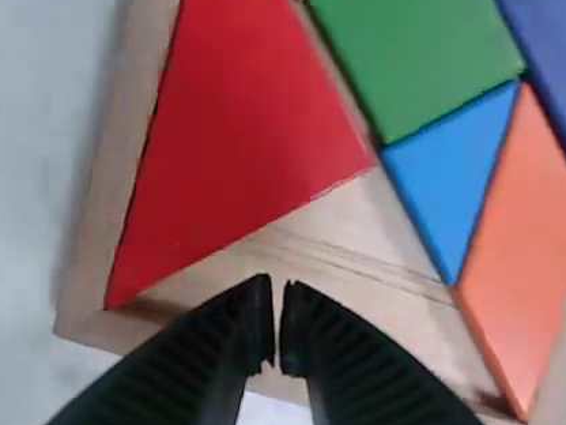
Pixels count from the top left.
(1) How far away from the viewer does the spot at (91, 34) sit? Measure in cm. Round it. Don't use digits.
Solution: fourteen centimetres
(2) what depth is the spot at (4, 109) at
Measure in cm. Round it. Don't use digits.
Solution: fourteen centimetres
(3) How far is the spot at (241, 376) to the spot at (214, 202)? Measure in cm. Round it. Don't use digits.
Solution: four centimetres
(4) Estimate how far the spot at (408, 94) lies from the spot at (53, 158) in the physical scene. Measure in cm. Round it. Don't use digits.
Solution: eight centimetres
